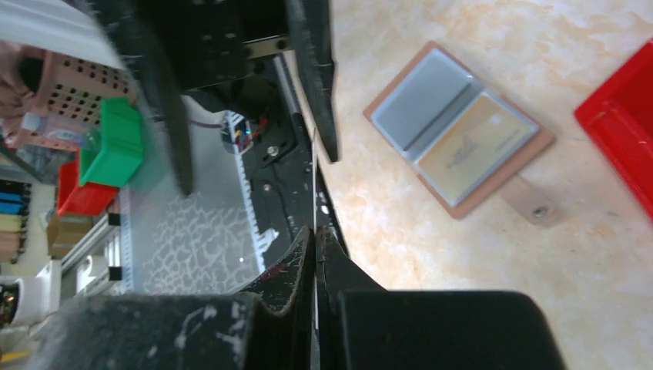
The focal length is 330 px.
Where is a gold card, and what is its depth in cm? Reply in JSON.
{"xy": [490, 130], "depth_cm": 28.8}
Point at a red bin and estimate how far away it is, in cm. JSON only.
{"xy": [85, 200], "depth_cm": 71.0}
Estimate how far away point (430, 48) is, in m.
0.342
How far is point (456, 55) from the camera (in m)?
0.330
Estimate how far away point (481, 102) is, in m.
0.296
